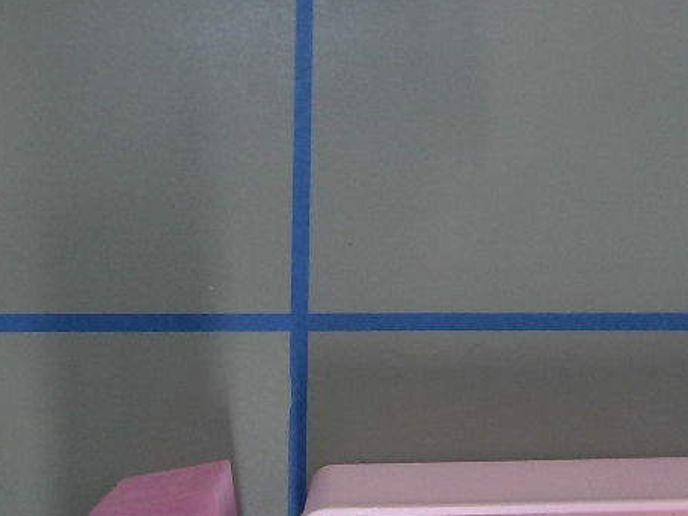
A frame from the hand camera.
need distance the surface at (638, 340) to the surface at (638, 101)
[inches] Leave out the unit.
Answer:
5.3
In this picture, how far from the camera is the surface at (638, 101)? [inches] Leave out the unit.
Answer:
15.9
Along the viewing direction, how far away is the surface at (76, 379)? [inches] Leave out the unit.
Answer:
15.1
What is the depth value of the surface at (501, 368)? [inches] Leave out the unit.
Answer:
15.6
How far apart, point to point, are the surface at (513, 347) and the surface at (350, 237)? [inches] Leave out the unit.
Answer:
4.3
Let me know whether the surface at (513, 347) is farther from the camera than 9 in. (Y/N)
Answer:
Y
